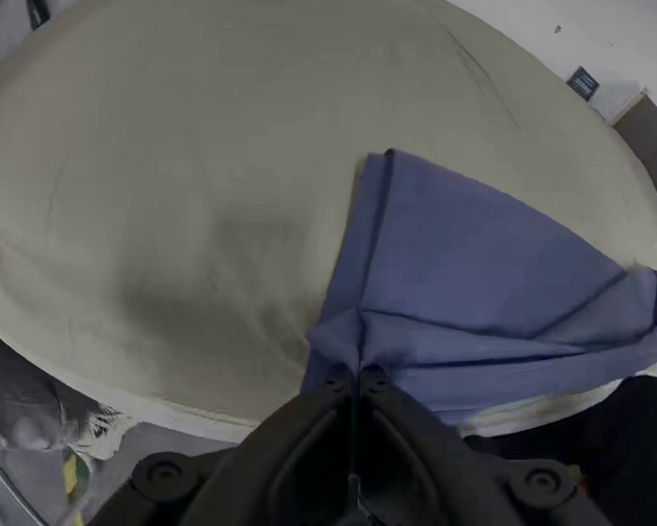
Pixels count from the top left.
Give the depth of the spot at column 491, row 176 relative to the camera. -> 0.19 meters.
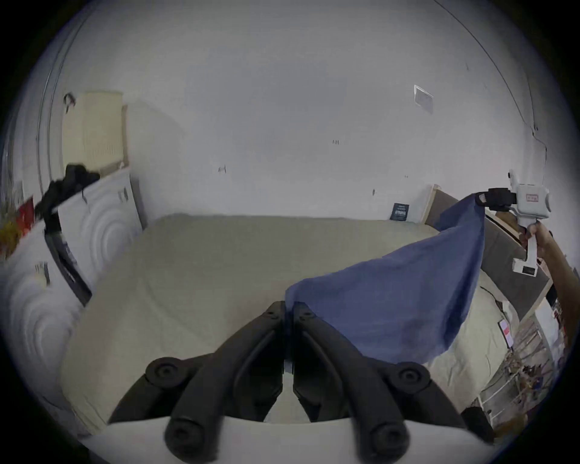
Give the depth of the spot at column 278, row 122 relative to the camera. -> 0.80 meters.
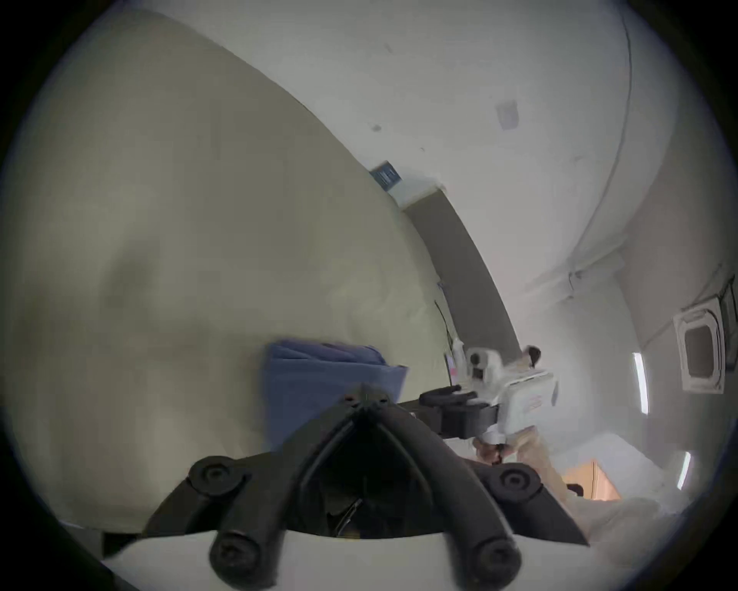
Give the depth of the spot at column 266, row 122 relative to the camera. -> 0.36 meters.
